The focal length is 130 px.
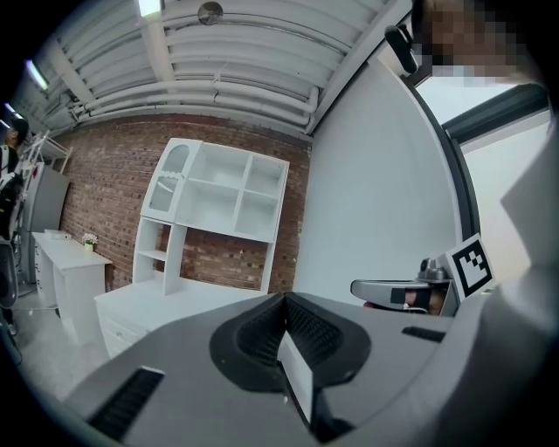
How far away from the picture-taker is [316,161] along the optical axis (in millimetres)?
1269

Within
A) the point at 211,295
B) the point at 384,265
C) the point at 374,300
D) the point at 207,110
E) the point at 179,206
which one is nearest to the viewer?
the point at 374,300

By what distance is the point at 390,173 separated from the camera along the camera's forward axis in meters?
0.509

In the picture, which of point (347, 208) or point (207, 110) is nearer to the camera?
point (347, 208)

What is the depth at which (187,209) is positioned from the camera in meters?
0.872

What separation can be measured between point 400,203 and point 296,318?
64.5 centimetres

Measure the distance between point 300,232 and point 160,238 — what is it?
132.3 centimetres

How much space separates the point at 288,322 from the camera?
94mm

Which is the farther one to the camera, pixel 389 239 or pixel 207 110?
pixel 207 110

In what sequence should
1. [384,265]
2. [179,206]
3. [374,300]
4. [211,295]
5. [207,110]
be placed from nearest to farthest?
1. [374,300]
2. [384,265]
3. [179,206]
4. [211,295]
5. [207,110]

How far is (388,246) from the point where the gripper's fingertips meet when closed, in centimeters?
59.6

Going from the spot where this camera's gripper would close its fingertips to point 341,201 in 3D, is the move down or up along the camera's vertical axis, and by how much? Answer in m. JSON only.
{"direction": "up", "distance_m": 0.203}

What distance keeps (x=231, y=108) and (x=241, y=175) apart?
77.2 cm

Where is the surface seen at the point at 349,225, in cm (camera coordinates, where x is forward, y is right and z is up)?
(73.7, 41.1, -1.5)

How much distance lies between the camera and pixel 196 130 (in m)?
1.094

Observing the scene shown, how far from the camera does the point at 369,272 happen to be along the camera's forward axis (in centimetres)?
54.7

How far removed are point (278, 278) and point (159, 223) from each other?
45.44 inches

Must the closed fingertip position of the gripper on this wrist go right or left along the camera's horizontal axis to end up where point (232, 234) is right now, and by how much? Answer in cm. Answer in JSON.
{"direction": "left", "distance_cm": 32.5}

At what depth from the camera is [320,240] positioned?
97.5 cm

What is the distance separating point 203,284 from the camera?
0.915m

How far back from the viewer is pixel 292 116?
43.17 inches

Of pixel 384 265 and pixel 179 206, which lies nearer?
pixel 384 265

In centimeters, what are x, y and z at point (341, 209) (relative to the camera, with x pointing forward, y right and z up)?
(83.5, 40.1, 9.5)

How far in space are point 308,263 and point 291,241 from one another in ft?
0.950

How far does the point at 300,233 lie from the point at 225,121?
1488mm

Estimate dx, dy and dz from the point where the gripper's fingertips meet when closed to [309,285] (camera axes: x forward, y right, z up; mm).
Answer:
(865, 218, -446)

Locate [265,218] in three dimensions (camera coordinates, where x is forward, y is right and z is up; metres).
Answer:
(1.144, -0.133, 0.039)
